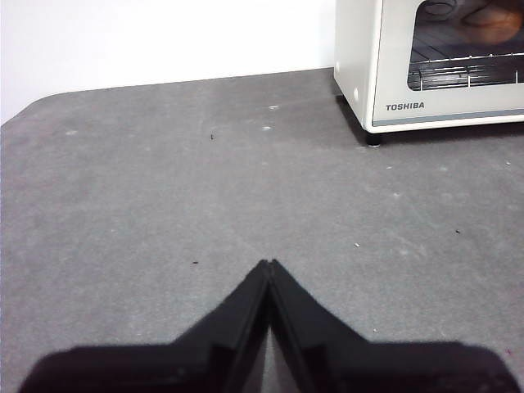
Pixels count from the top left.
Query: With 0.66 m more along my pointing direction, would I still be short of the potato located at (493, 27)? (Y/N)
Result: N.
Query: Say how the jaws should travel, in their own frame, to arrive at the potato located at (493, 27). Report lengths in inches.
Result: 8.5 in right, 3.9 in up, 11.4 in forward.
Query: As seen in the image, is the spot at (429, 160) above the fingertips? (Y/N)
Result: Y.
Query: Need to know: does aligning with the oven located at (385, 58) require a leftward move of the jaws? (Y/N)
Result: N.
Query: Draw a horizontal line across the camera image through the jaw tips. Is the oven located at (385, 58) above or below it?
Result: Above.
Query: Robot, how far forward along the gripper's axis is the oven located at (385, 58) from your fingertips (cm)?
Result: Around 29.2 cm.
